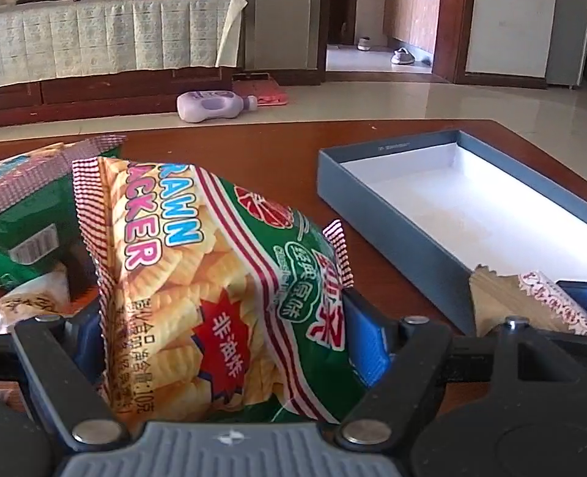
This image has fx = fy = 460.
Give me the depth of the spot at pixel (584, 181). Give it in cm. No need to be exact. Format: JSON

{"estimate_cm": 47}

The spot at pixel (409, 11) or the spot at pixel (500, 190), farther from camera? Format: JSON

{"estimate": "spot at pixel (409, 11)"}

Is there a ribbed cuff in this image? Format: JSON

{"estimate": false}

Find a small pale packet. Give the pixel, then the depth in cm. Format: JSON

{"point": [27, 301], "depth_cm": 20}

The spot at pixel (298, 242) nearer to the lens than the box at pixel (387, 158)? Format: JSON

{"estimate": true}

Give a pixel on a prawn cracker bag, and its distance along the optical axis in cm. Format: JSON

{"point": [210, 271], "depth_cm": 11}

